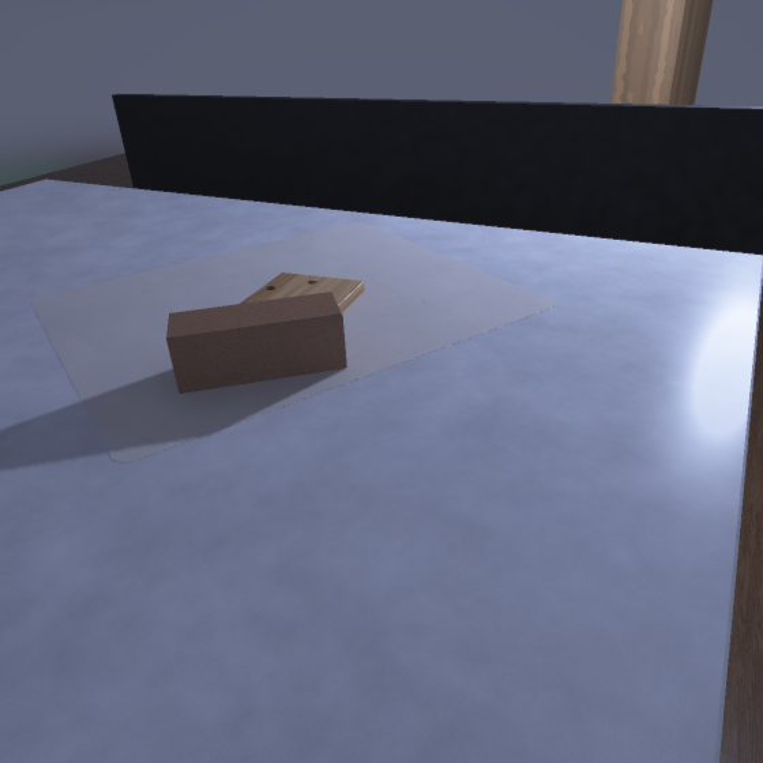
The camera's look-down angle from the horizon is 30°.
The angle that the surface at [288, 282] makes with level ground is 0°.
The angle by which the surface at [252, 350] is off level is 90°.
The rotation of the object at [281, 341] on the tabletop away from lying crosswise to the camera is 13°.
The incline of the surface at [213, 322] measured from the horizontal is 0°.
